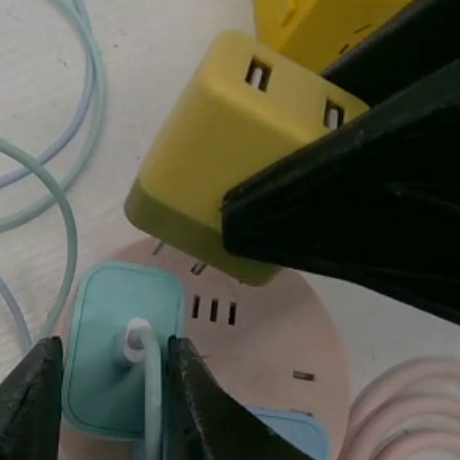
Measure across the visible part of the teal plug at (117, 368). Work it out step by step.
Actual size ≈ 4.2 cm
Opposite edges: (103, 437), (139, 266)
Apparent size = √((139 - 103)² + (437 - 266)²) = 175 px
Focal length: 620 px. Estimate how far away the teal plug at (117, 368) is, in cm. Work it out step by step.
Depth = focal length × actual size / apparent size = 620 × 4.2 / 175 = 14.9 cm
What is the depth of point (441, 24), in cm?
12.1
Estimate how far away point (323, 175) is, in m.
0.10
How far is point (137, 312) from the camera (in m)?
0.15
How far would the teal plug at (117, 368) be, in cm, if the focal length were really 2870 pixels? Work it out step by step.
Depth = focal length × actual size / apparent size = 2870 × 4.2 / 175 = 68.9 cm
